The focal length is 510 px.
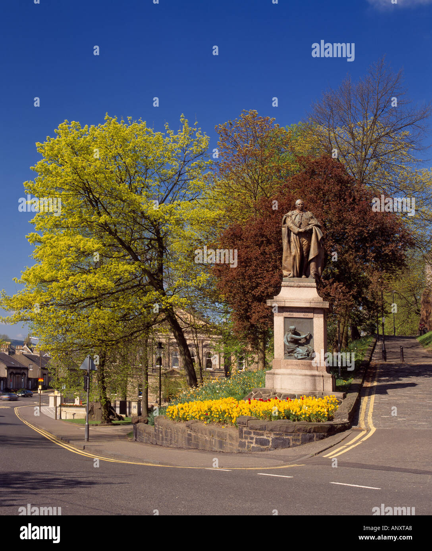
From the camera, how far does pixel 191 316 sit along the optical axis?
2862 cm

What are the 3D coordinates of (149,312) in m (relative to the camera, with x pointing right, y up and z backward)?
(-2.95, -1.63, -22.44)

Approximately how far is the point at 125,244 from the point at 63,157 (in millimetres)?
4542

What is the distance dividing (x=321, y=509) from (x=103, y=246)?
56.0ft

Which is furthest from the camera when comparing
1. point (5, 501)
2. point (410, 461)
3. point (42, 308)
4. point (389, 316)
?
point (389, 316)

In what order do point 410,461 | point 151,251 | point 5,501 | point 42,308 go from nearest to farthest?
point 5,501, point 410,461, point 42,308, point 151,251

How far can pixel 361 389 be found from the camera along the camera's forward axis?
19.2 m

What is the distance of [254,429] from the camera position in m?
12.3

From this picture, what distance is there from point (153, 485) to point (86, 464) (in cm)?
424

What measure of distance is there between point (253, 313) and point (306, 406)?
935cm

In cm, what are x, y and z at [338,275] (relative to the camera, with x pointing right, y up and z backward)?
(542, 1, -2230)

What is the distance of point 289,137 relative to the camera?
33.1 meters

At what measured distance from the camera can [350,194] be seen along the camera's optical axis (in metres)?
22.7

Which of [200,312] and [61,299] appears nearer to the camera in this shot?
[61,299]

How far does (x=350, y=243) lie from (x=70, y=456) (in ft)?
46.7

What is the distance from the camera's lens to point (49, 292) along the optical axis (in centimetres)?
2016

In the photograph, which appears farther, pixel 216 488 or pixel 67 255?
pixel 67 255

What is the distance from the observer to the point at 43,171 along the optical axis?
2166cm

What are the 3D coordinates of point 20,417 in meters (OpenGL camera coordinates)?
(-17.69, -12.84, -45.75)

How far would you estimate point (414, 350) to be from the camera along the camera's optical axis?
36.1m

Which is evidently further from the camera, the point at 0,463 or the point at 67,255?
the point at 67,255

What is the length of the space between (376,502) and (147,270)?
16.7 m
